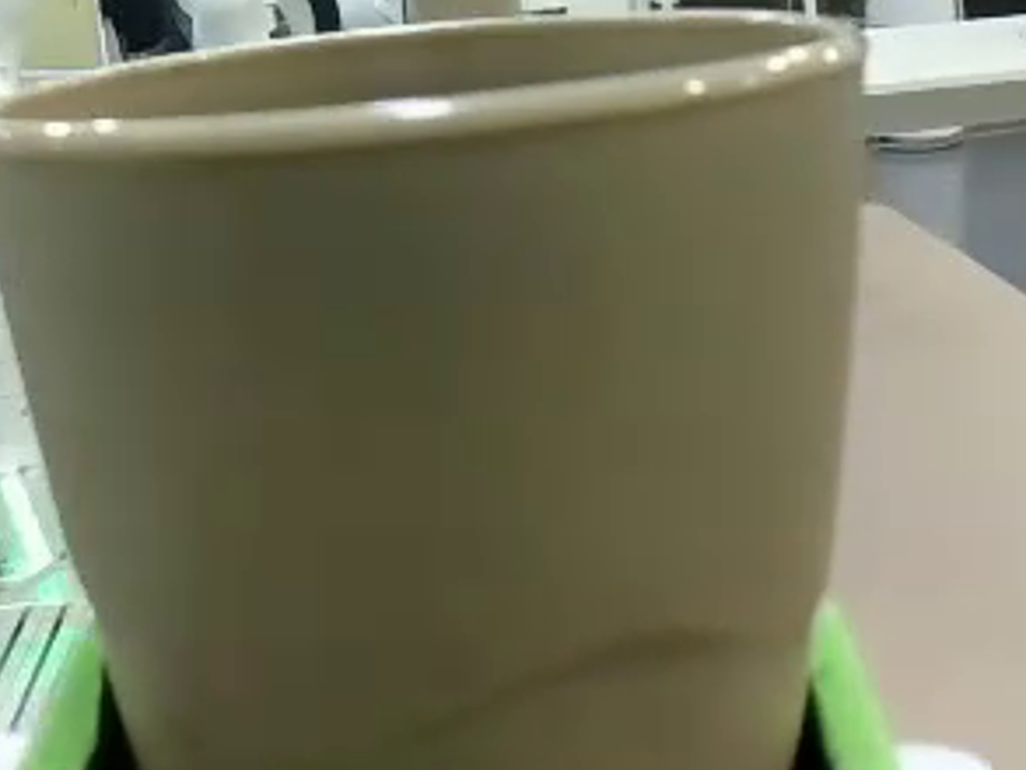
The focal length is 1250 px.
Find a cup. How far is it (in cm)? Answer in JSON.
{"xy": [432, 341], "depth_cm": 7.5}
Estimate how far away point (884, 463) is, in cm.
63.2
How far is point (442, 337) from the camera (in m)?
0.075
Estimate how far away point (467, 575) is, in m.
0.081
